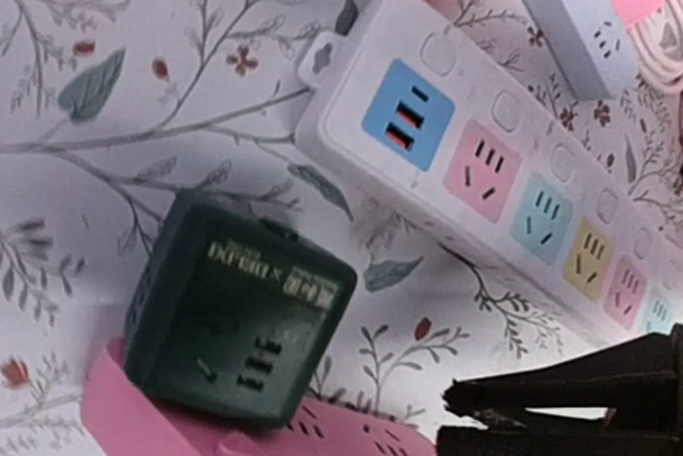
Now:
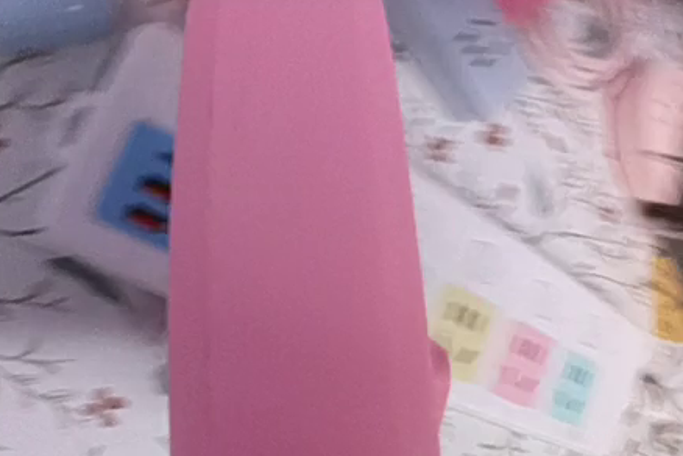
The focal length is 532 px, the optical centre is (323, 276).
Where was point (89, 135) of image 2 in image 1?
[360, 64]
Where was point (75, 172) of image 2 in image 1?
[349, 91]
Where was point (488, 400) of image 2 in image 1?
[602, 317]
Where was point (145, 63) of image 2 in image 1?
[399, 17]
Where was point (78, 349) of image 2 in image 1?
hidden
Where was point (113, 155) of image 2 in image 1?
[377, 83]
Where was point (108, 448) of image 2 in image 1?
hidden
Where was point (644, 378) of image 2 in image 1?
out of view
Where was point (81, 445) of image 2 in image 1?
hidden
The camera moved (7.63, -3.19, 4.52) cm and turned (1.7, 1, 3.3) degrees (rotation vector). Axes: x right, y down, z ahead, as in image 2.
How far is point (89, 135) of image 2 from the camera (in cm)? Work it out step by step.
In image 1: (360, 64)
Lens distortion: too large to triangulate
Estimated depth ≈ 14.6 cm
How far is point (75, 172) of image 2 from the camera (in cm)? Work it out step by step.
In image 1: (349, 91)
Lens distortion: too large to triangulate
Estimated depth ≈ 14.5 cm
